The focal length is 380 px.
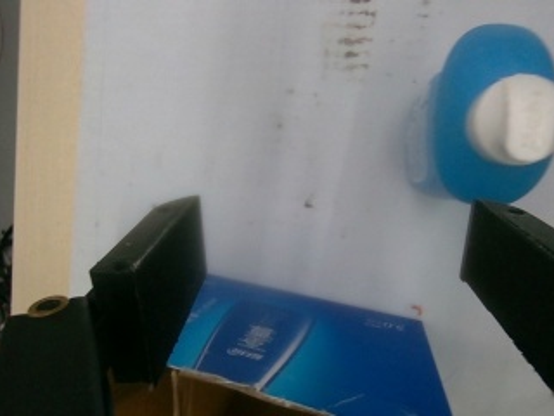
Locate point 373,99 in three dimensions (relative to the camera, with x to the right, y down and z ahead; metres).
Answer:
(0.083, -0.093, 0.319)

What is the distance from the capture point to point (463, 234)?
12.37 inches

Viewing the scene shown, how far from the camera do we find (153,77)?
0.365m

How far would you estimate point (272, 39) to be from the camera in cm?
33.4

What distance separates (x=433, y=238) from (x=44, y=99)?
0.428 meters

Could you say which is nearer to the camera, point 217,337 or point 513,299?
point 513,299

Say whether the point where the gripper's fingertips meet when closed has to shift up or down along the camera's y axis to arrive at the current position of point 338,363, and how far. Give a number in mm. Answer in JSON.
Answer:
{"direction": "down", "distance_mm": 91}

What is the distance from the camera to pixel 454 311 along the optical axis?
323 mm

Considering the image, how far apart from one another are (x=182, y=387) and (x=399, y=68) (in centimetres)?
28.7

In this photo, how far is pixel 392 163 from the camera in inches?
12.66

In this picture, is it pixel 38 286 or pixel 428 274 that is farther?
pixel 38 286

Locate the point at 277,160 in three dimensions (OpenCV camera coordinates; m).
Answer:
(0.001, -0.044, 0.345)

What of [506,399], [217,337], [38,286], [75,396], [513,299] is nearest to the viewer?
[75,396]

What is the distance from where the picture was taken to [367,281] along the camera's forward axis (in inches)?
13.29

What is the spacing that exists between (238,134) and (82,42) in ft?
0.607

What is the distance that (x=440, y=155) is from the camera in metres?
0.166

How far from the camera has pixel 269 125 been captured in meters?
0.343

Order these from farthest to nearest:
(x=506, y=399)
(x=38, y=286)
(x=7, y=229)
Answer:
(x=7, y=229), (x=38, y=286), (x=506, y=399)

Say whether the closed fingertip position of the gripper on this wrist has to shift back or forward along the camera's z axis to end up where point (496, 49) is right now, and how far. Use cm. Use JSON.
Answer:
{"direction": "forward", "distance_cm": 3.9}

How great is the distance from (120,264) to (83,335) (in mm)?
14

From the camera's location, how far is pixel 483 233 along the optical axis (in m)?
0.091

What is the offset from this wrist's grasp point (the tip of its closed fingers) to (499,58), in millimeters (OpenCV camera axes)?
(75, -69, 35)

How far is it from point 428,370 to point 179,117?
0.981 ft

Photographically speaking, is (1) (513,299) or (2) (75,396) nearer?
(2) (75,396)

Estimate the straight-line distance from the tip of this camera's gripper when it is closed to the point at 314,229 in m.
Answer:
0.232

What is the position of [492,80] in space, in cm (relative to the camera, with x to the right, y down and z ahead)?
(8.5, -5.0, 14.3)

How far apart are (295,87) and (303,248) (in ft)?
0.478
